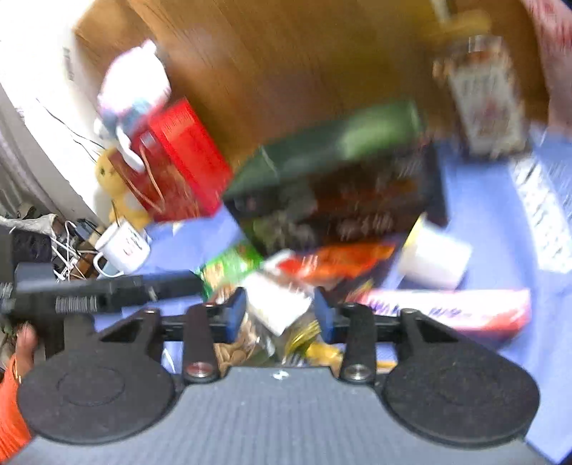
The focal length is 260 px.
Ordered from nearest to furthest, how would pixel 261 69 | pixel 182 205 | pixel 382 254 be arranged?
1. pixel 382 254
2. pixel 261 69
3. pixel 182 205

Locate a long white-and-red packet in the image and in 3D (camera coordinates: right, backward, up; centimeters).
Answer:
[447,308], at (10.0, -12.7, -4.7)

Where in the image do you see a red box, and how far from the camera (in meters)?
(175, 160), 0.376 meters

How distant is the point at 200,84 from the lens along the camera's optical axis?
0.380 m

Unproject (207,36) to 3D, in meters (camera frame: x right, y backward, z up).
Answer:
(-0.102, -0.306, 0.282)

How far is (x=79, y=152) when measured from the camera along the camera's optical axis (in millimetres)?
606

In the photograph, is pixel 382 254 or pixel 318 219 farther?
pixel 318 219

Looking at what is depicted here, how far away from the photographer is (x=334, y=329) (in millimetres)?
88

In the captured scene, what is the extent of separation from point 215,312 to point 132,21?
0.505 meters

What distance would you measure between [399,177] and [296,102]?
24.9cm

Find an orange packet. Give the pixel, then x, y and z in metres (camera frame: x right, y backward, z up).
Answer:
(343,261), at (0.051, -0.200, -0.026)

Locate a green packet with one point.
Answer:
[229,265]

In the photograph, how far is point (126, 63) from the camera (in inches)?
11.85

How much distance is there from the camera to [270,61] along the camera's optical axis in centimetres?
31.3

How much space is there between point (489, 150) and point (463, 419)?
0.250 metres

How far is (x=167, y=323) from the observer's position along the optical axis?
8.3 cm

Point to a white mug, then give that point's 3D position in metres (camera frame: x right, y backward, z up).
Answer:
[123, 246], at (-0.272, -0.415, -0.032)

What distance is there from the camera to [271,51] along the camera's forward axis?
0.983 feet

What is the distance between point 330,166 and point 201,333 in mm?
139

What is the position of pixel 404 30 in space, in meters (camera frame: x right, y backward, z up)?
(0.144, -0.212, 0.224)

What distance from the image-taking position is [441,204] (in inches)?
6.29

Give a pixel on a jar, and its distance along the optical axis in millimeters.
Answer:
(486, 99), 157 millimeters

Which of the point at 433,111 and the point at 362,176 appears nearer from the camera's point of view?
the point at 362,176
